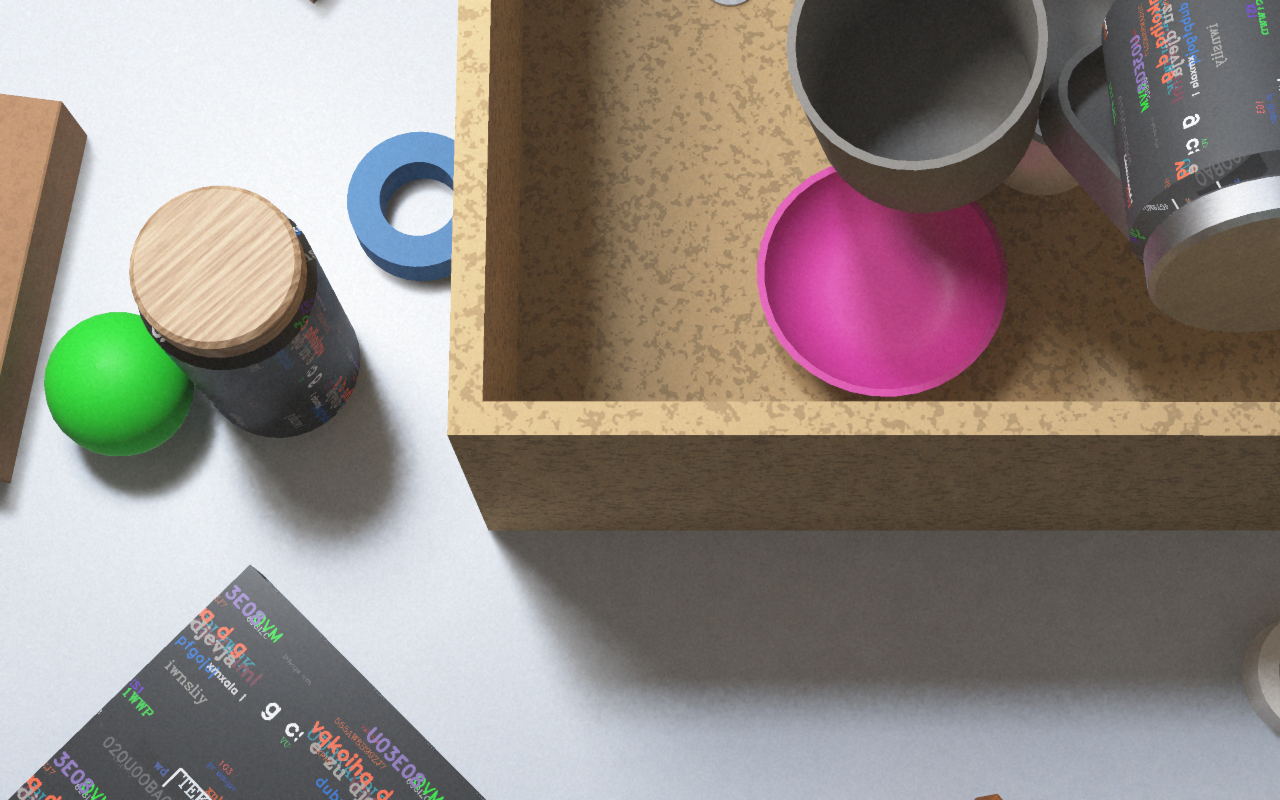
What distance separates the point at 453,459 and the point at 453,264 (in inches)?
6.80

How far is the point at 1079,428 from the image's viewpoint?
571mm

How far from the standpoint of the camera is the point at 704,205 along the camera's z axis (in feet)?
2.512

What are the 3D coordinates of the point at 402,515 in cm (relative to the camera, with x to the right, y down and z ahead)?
(-9.5, 4.6, 73.6)

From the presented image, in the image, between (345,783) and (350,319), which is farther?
(350,319)

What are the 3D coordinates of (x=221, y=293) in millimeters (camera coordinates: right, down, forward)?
(-142, -36, 622)

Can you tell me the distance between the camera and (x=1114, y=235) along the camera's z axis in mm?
763

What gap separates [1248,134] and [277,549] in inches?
15.73

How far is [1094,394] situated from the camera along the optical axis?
0.747 metres

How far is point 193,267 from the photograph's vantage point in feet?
2.046

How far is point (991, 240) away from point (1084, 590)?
0.145 m

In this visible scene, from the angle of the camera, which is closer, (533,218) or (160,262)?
(160,262)

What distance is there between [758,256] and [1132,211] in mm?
185

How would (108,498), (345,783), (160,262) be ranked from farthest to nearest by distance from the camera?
(108,498) → (345,783) → (160,262)

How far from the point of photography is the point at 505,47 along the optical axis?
2.221ft

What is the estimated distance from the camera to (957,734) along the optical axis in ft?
2.349

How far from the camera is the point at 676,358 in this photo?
749 millimetres
